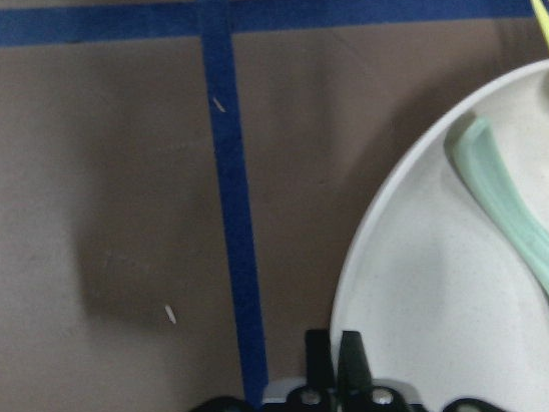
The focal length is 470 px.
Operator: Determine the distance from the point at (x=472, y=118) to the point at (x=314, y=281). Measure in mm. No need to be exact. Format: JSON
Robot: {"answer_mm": 86}
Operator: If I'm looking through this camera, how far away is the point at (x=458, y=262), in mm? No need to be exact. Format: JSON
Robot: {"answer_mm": 188}
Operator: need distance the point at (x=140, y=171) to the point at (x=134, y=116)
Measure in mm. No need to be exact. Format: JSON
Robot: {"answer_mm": 18}
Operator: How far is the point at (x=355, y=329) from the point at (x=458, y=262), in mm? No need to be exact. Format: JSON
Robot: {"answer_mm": 53}
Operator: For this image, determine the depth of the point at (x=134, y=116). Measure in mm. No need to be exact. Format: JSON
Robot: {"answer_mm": 155}
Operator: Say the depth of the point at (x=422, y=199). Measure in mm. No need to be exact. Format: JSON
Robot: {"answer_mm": 180}
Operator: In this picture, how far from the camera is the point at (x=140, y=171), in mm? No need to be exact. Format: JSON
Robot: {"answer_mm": 160}
